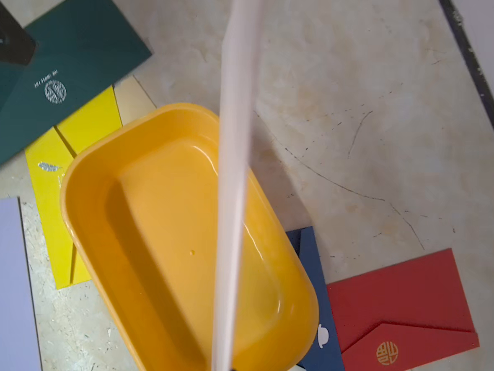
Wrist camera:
How far is the red envelope at <401, 312> from where the picture was taken? Use a full sentence. -> The camera's distance to the red envelope at <401, 312> comes out to 32.5 cm.
Length of the red envelope at <401, 312>? Use a full sentence. -> At full length, the red envelope at <401, 312> measures close to 15.9 cm.
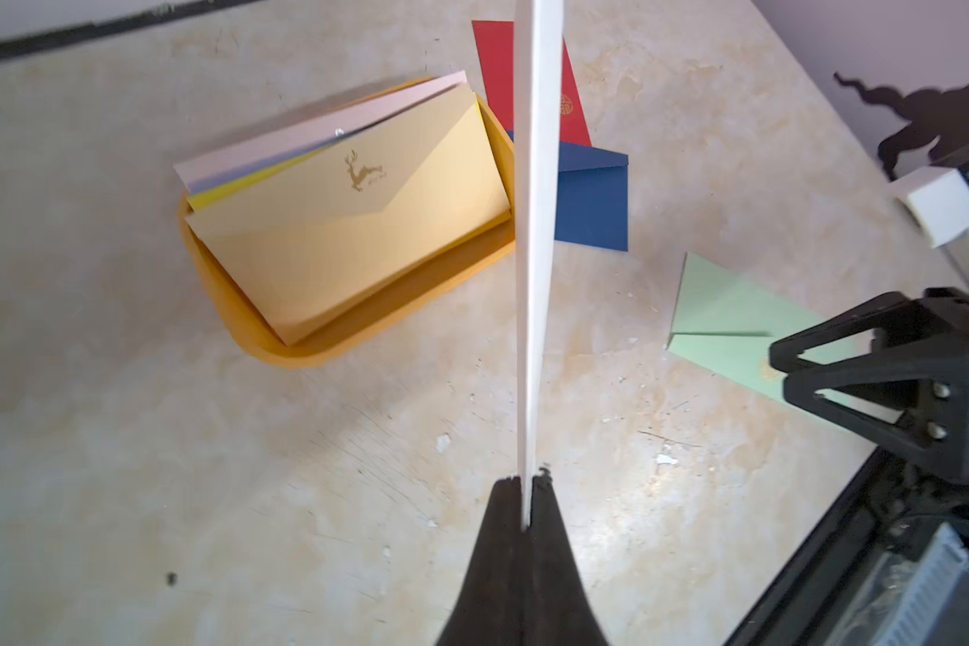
How far is the cream envelope at <327, 230> from where the picture was taken? Use a full sentence. -> The camera's distance to the cream envelope at <327, 230> comes out to 28.7 cm.
Length of the cream envelope at <327, 230>? Use a full sentence. -> At full length, the cream envelope at <327, 230> measures close to 21.5 cm.
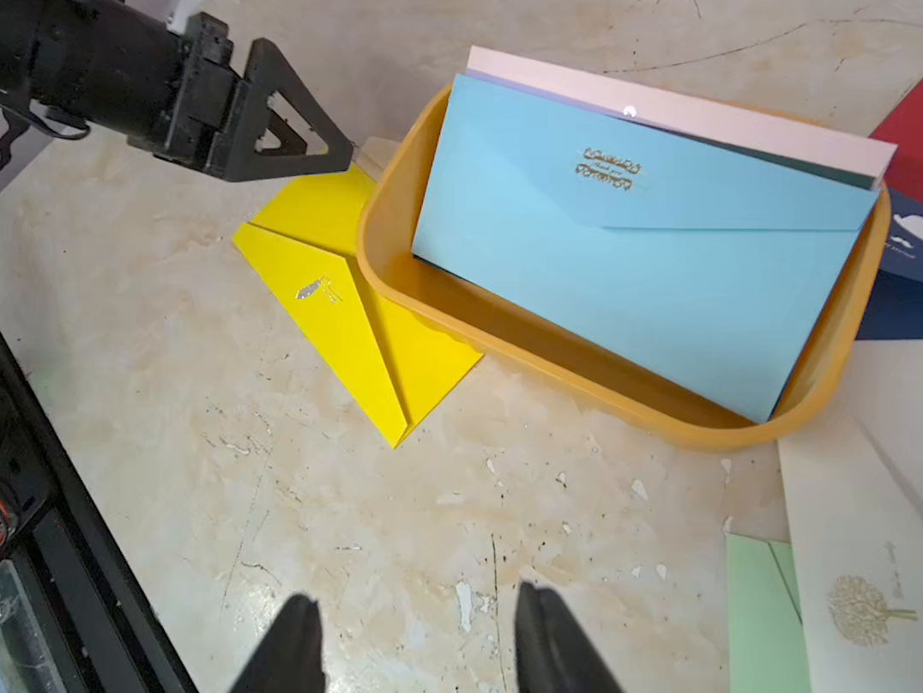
How far is the shallow yellow-orange plastic storage box at <430, 282> from where the picture was taken? Use a full sentence. -> The camera's distance to the shallow yellow-orange plastic storage box at <430, 282> comes out to 38.4 cm.
Length of the light blue paper envelope at <675, 246>? Use a full sentence. -> At full length, the light blue paper envelope at <675, 246> measures close to 22.1 cm.
